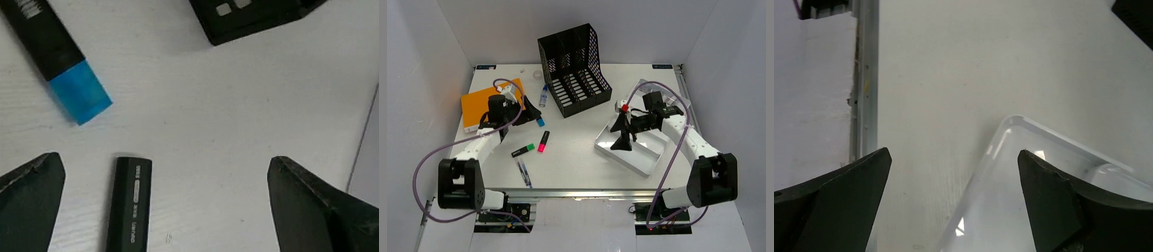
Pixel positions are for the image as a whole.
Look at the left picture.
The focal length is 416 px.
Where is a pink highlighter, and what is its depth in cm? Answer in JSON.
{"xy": [126, 241], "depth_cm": 25.5}
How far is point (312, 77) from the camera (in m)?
0.371
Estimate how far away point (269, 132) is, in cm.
34.1
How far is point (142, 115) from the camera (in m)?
0.281
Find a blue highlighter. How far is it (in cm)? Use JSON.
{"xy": [44, 35], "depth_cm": 23.5}
